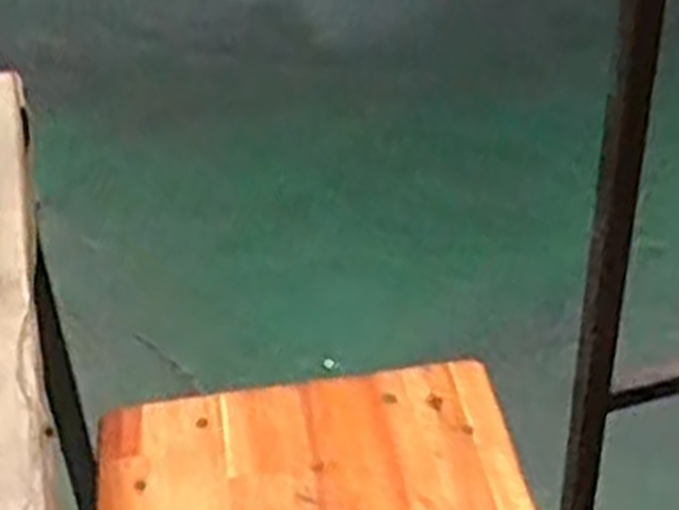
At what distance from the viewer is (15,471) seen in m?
0.60

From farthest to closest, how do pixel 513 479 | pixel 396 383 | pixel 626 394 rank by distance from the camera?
1. pixel 626 394
2. pixel 396 383
3. pixel 513 479

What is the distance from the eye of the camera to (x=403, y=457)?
81.7 centimetres

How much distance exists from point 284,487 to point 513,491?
0.15m

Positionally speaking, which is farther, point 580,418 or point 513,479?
point 580,418

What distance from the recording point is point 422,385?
866mm

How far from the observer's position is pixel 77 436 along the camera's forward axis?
3.638ft

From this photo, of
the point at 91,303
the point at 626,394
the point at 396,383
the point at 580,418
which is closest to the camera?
the point at 396,383

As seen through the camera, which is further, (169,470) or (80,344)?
(80,344)

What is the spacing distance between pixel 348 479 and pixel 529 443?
3.588ft

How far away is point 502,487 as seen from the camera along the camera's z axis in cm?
78.7

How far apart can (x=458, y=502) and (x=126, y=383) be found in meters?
1.09

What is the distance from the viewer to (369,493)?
78.6 centimetres

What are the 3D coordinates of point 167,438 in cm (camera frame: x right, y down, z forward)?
(-12.3, 13.1, 83.2)

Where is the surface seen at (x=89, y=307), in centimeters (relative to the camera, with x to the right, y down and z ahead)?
(-37.4, 7.8, 175.5)

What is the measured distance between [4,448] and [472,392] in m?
0.37

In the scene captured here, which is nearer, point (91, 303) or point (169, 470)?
point (169, 470)

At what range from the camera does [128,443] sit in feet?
2.72

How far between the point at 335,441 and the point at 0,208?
0.28 meters

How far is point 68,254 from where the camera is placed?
1766 mm

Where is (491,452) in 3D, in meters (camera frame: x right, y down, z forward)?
(0.107, 0.138, 0.819)

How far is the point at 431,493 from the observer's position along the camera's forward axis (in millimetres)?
787

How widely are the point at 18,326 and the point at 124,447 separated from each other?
0.17 meters
